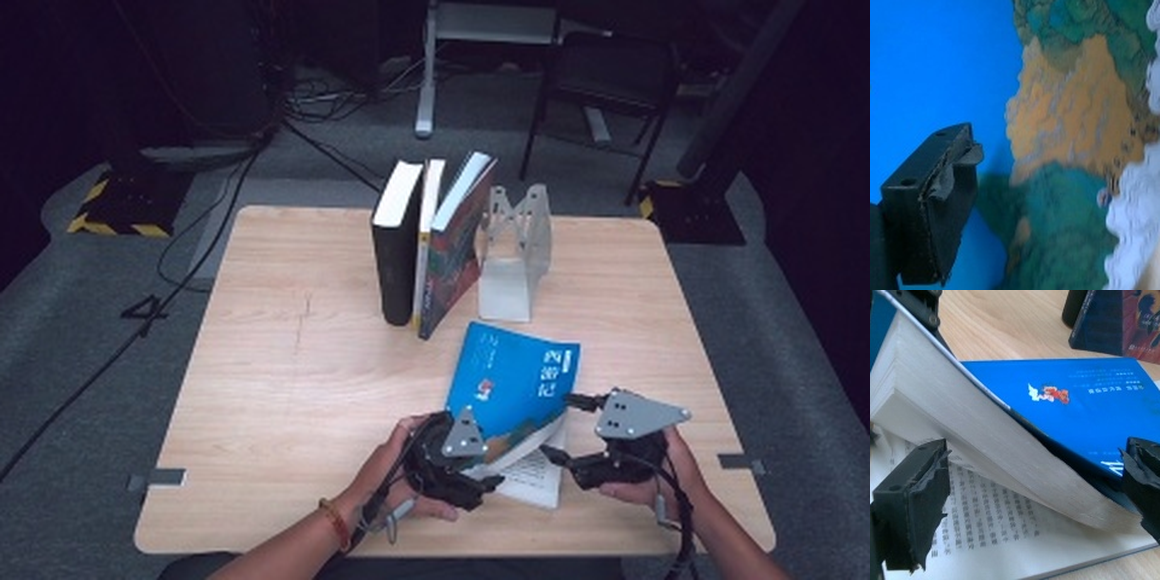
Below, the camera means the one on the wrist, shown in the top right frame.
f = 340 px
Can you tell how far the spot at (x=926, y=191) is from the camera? ~2.6 in
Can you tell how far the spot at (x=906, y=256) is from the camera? ~2.7 in
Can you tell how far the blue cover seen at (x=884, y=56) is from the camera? ~5.7 in
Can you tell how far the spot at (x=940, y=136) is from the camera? ~3.4 in
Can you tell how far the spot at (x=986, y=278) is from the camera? ~4.6 in
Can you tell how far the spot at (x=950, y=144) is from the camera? ~3.2 in
